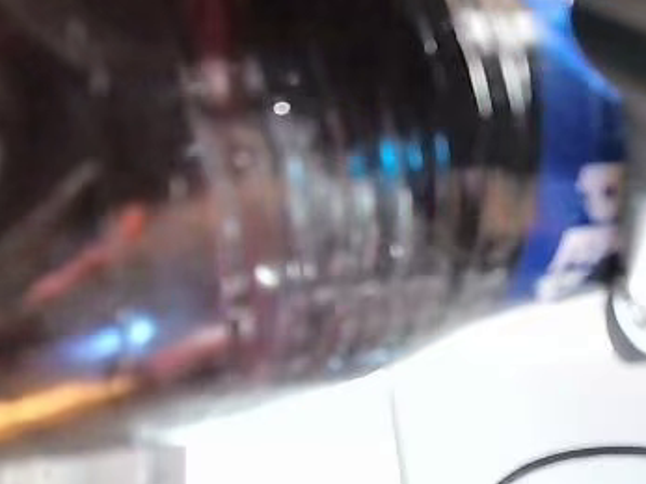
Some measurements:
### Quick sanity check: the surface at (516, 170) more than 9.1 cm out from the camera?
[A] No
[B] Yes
A

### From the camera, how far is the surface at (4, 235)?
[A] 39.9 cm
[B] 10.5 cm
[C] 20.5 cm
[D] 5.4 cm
D

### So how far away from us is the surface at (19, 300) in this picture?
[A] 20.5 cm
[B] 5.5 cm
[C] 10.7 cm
B

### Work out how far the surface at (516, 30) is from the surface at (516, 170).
1.8 cm

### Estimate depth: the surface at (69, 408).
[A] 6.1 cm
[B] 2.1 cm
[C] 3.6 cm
A

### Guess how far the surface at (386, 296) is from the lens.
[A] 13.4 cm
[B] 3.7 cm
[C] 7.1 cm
C

